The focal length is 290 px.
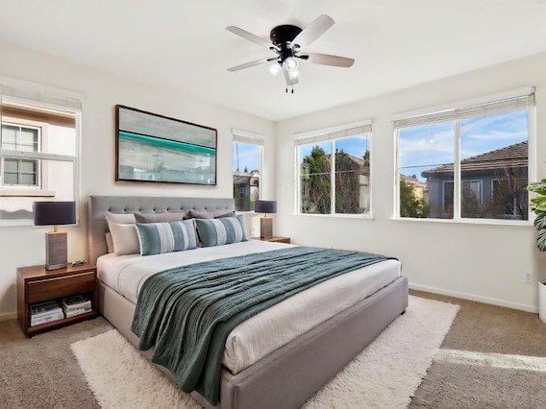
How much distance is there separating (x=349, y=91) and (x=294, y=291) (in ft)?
10.4

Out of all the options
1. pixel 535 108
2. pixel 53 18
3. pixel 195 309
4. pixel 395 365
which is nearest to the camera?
pixel 195 309

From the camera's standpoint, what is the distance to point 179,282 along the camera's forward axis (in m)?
2.06

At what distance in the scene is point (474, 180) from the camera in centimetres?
354

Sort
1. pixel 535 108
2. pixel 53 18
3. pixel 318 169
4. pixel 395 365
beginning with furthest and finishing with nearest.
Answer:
pixel 318 169 → pixel 535 108 → pixel 53 18 → pixel 395 365

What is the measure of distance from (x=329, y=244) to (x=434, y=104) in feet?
8.38

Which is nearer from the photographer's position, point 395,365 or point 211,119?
point 395,365

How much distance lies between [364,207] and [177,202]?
2.79 meters

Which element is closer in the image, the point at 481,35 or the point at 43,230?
the point at 481,35

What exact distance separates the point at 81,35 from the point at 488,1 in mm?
3476

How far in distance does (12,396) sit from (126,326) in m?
0.77

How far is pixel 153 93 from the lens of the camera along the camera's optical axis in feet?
12.9

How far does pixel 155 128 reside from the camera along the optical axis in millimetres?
3914

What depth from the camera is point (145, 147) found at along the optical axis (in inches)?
151

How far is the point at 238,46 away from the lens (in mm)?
2898

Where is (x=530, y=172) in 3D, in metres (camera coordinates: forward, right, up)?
(3.12, 2.83, 0.35)

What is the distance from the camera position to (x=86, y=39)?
2800 mm

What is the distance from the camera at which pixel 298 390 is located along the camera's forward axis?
1.65m

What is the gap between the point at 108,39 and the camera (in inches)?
110

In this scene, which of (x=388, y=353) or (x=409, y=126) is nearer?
(x=388, y=353)

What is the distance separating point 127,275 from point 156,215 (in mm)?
1118

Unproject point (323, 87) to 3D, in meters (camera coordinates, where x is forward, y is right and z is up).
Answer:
(3.92, 0.69, 1.58)

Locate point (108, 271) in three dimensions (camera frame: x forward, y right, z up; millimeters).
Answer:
(2895, -1619, -658)
